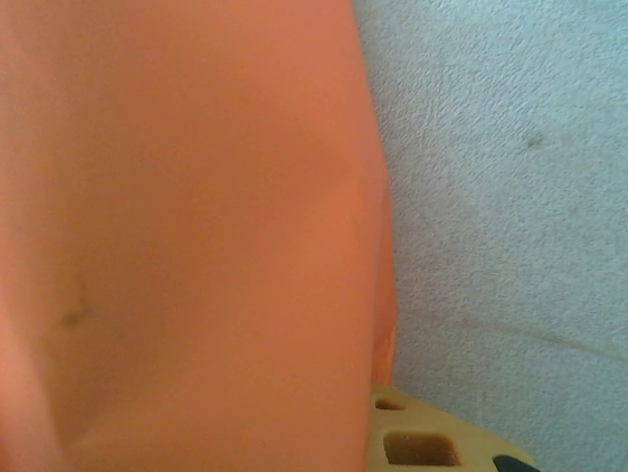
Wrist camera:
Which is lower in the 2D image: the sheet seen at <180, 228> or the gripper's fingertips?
The gripper's fingertips.
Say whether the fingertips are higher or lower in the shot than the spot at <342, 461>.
Higher.
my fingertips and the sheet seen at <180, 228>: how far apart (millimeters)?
58 mm.
